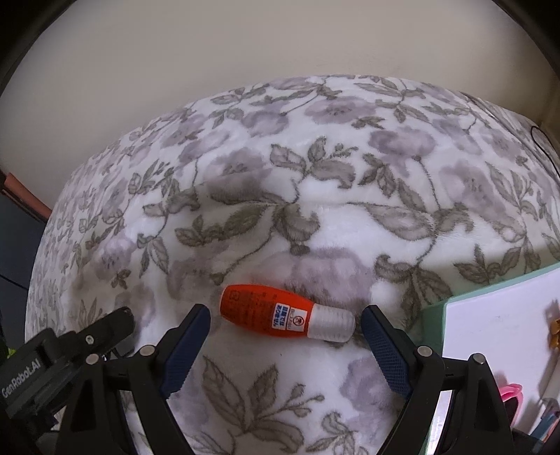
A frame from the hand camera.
Find the distance between pixel (241, 197) and the camera. Reply in plain English.
=> Pixel (241, 197) sits about 16.5 cm away.
Find the distance between pixel (216, 376) and the camera. Reply in plain English.
=> Pixel (216, 376) sits about 11.8 cm away.
Find the distance between pixel (174, 207) and the camera. Reply in plain English.
=> Pixel (174, 207) sits about 18.2 cm away.
Find the distance between pixel (296, 67) and the camera. Reply in plain English.
=> Pixel (296, 67) sits about 23.5 cm away.
Find the distance between pixel (177, 406) and the camera. Reply in plain English.
=> Pixel (177, 406) sits about 11.2 cm away.
